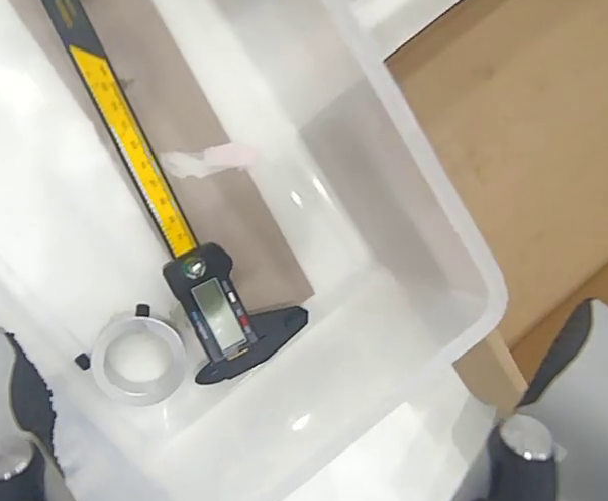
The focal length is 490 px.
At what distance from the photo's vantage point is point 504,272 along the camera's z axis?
328mm

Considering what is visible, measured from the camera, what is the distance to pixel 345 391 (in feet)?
0.743

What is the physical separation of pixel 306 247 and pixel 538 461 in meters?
0.213

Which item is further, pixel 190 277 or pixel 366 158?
pixel 190 277

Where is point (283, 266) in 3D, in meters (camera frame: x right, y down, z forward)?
(-0.012, 0.009, 0.279)

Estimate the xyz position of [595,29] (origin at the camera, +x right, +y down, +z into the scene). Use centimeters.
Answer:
(18.6, -14.1, 33.0)

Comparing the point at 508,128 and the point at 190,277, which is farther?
the point at 508,128

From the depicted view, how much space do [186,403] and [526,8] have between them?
0.312 metres

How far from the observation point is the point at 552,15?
319 mm

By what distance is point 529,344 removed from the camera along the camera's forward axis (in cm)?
32.9

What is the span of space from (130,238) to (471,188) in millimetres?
207

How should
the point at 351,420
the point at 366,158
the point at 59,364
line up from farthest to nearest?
the point at 59,364, the point at 366,158, the point at 351,420

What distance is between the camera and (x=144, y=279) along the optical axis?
0.835 ft

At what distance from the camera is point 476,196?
0.315 metres

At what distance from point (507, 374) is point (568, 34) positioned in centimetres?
21.8

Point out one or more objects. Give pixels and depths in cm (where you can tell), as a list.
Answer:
- caliper (131, 149): 24.0 cm
- clear bin (378, 87)

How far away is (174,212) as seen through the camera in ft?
0.816

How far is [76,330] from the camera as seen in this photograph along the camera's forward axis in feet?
0.807
